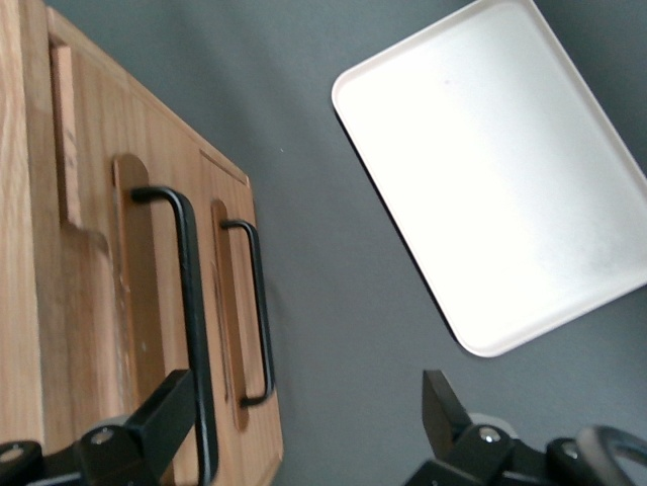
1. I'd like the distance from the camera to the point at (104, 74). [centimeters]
22.6 centimeters
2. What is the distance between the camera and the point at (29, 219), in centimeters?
16.6 centimeters
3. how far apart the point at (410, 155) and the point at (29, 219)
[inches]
15.6 inches
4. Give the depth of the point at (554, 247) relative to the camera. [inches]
17.6 inches
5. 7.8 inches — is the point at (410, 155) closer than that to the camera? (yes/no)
no
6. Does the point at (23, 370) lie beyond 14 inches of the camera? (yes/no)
no
